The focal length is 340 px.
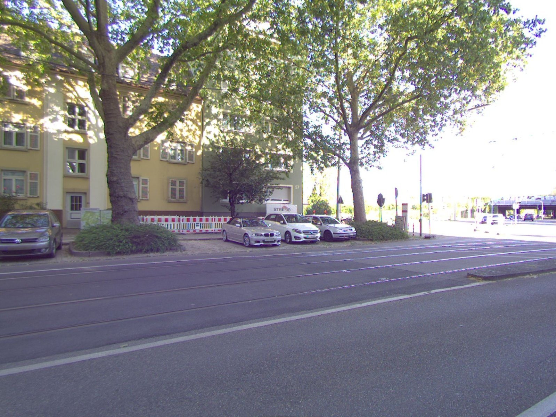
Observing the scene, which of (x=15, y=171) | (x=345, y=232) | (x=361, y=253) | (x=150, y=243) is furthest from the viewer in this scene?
(x=15, y=171)

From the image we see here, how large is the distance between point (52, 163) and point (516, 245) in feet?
87.9

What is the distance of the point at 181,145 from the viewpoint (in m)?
27.7

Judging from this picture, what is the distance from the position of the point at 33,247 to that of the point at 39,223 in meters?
1.23

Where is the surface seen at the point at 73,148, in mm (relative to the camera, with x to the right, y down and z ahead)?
(-13846, -3908, 23606)

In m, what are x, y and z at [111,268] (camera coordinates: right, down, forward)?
(-4.13, 1.43, 8.60)

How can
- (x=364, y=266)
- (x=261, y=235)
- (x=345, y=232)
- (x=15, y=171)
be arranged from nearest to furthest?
(x=364, y=266)
(x=261, y=235)
(x=345, y=232)
(x=15, y=171)

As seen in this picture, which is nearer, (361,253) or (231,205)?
(361,253)

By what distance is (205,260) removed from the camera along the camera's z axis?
989 cm

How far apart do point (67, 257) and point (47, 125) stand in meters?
15.2

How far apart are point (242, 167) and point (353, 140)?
26.6ft

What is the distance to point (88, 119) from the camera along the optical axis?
24.0 metres

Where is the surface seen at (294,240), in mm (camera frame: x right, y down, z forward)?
(906, 1637, 18291)

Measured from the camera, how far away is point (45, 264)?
9396 millimetres

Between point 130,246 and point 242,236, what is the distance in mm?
5042

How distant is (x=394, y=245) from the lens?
14.8m

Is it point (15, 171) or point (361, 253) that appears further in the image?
point (15, 171)

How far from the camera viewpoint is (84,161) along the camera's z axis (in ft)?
78.3

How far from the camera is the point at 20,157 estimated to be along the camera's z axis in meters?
22.1

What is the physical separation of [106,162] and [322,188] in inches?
2234

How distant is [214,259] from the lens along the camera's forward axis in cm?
1029

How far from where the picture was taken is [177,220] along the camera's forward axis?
69.0ft

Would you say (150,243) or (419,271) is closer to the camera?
(419,271)
